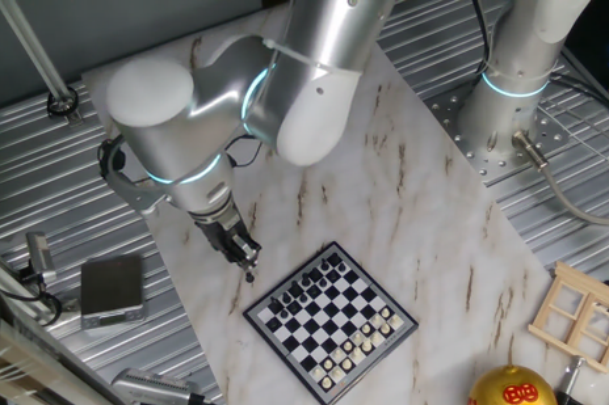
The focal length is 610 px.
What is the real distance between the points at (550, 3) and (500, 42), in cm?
13.9
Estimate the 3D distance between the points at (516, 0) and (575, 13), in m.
0.093
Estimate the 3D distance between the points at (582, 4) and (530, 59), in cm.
11.4
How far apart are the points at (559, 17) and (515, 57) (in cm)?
10.6
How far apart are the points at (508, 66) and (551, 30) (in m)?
0.102
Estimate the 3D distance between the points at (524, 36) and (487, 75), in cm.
12.7
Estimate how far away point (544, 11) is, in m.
0.893
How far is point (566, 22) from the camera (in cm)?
93.9
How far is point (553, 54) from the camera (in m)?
1.004
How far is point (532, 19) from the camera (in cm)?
92.6
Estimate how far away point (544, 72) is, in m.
1.038
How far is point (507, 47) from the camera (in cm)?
100.2
